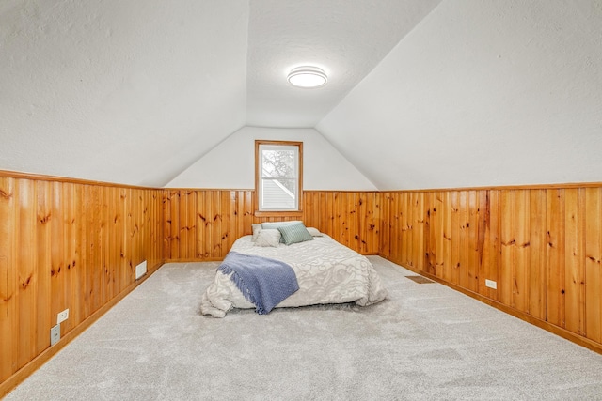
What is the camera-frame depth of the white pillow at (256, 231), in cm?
406.8
